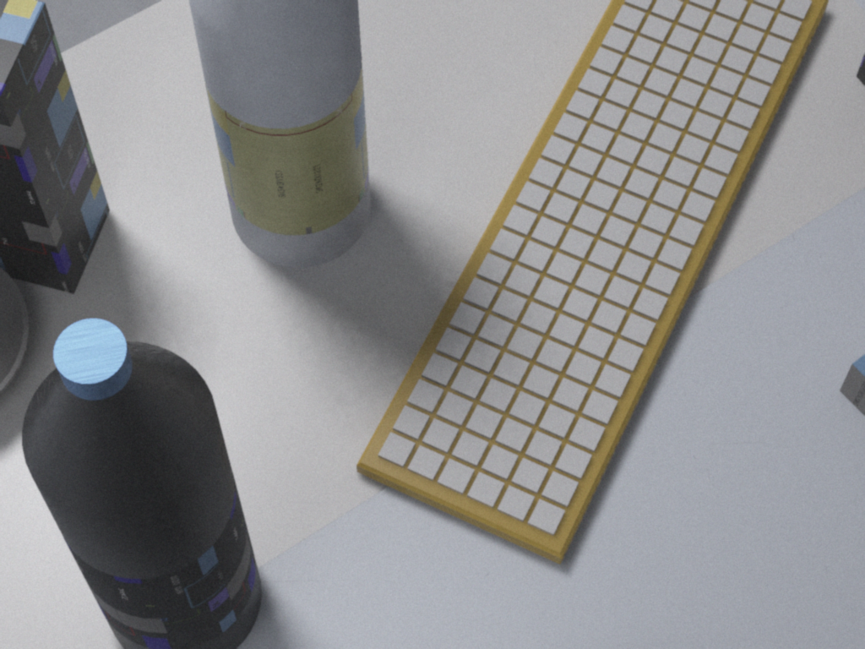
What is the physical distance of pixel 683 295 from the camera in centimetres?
108.7

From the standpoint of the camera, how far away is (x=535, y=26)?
1.196 metres

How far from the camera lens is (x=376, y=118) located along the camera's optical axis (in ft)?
3.815

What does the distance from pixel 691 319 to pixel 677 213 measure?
69mm

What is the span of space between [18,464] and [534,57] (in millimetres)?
425

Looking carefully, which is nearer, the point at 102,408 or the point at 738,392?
the point at 102,408

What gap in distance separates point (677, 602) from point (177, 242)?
378 mm

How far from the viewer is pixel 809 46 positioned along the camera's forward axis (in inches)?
46.79

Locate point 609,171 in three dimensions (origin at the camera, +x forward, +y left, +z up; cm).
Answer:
(112.4, -11.1, 9.6)

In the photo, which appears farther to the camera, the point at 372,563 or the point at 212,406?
the point at 372,563

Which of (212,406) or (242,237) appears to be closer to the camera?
(212,406)

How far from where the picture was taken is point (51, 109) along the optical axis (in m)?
0.990

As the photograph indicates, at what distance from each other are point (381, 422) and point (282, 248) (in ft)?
0.420

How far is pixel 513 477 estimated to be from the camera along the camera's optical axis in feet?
3.377

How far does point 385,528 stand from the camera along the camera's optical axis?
1.034 meters

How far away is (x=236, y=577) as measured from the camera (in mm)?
928

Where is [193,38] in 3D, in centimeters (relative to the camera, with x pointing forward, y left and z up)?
(119.2, 15.9, 19.0)
